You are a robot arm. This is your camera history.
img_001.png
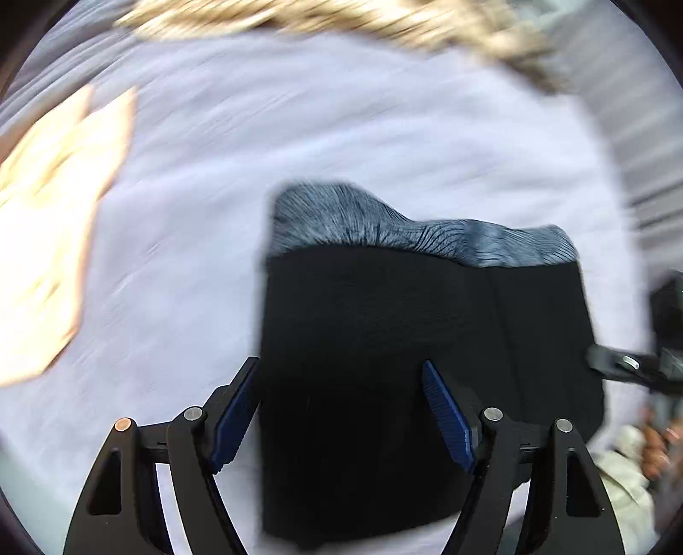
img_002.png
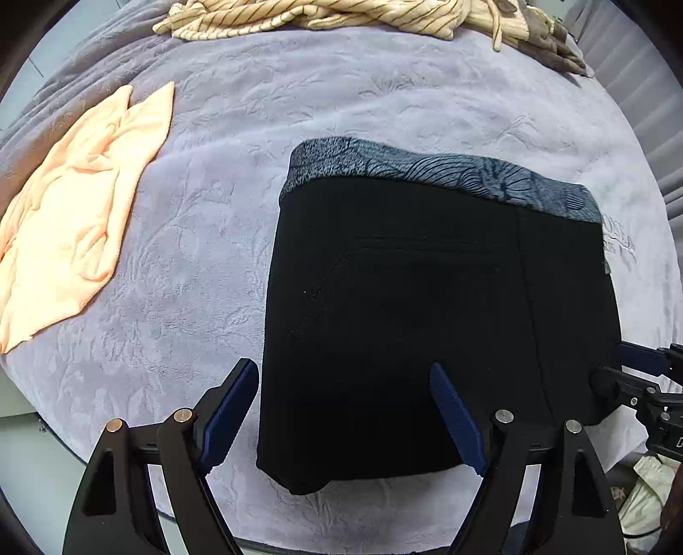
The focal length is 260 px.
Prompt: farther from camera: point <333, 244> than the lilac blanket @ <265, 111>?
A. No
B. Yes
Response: A

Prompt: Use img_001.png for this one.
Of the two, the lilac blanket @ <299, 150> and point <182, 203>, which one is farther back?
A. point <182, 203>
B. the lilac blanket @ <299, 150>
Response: B

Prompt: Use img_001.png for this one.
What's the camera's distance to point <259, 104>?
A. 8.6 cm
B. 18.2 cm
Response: B

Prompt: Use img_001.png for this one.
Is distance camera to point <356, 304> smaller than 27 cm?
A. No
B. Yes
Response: B

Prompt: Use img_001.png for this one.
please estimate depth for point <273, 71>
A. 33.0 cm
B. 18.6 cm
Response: B

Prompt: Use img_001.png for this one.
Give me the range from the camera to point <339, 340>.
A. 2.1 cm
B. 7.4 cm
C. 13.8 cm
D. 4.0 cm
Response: C

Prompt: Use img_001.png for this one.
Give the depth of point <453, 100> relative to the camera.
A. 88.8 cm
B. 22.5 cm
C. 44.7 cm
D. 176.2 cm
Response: B

